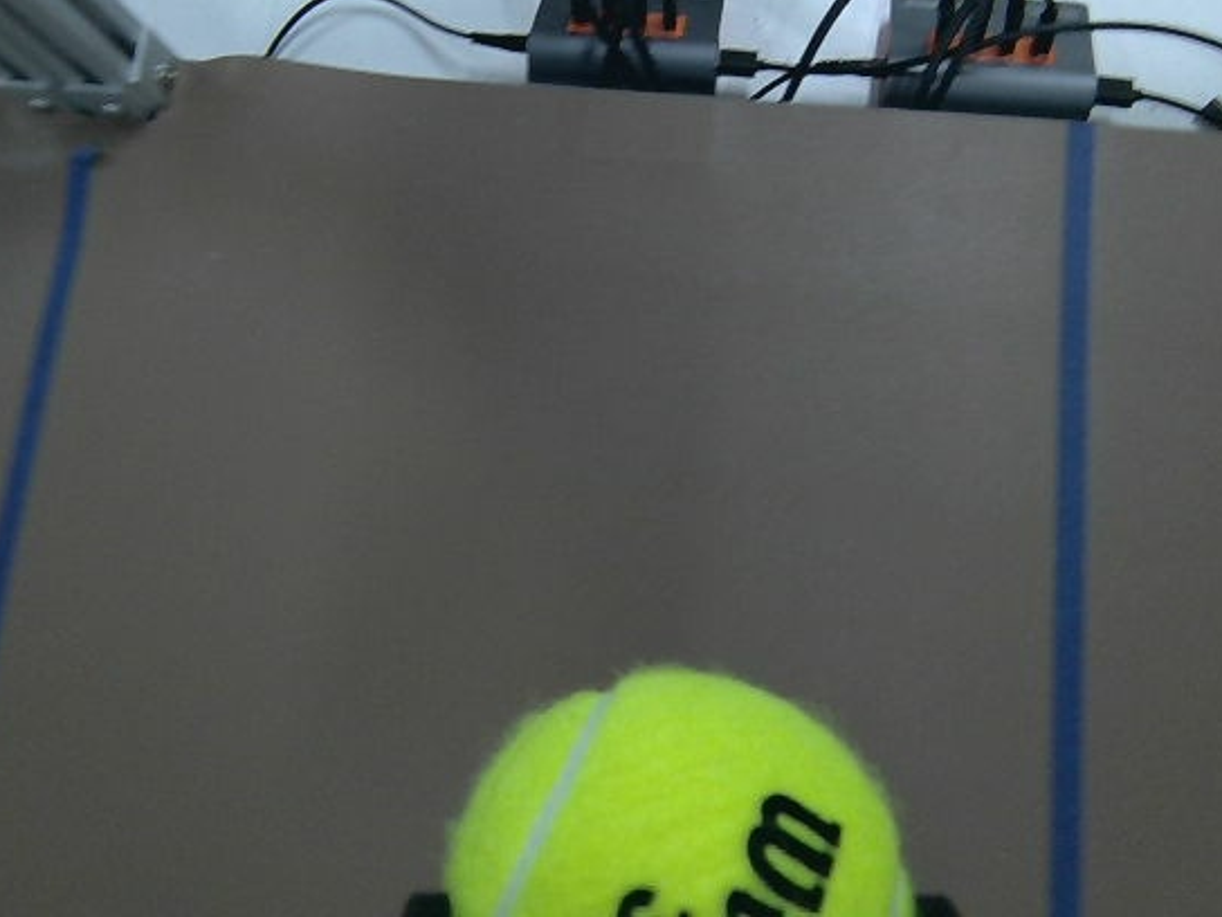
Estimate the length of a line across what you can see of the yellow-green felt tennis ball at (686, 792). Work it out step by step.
Real size: about 6.0 cm
Opposite edges: (472, 792), (881, 792)
Size in pixels = 881 - 472 = 409 px
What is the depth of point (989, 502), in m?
0.368
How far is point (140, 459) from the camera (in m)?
0.410
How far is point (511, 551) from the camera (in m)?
0.384
